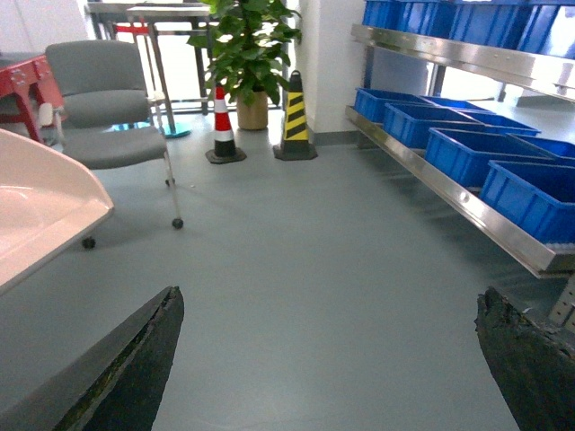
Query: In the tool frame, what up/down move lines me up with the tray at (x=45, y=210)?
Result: Down by 6.2 cm.
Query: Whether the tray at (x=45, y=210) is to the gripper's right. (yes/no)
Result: No.
